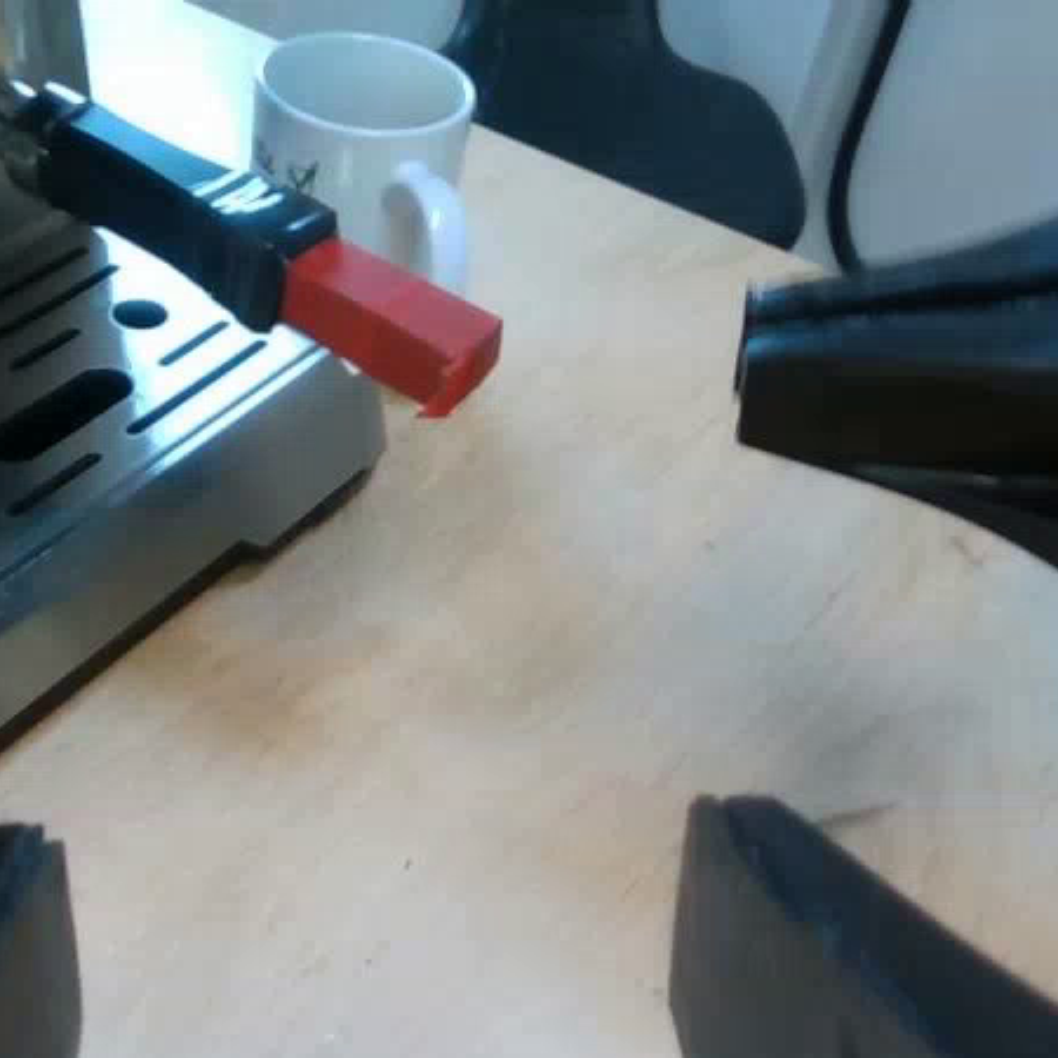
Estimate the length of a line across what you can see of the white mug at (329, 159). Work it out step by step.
Real size ≈ 7.4 cm
Edge pixels: (254, 156), (459, 165)
Size in the image = √((459 - 254)² + (165 - 156)²) = 205 px
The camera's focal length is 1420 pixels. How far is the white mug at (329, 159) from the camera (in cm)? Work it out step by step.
Depth = focal length · real size / size in the image = 1420 · 7.4 / 205 = 51.3 cm
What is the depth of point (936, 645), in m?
0.478
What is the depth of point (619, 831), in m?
0.408
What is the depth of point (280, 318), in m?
0.313
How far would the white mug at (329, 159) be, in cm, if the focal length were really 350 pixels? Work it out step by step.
Depth = focal length · real size / size in the image = 350 · 7.4 / 205 = 12.6 cm
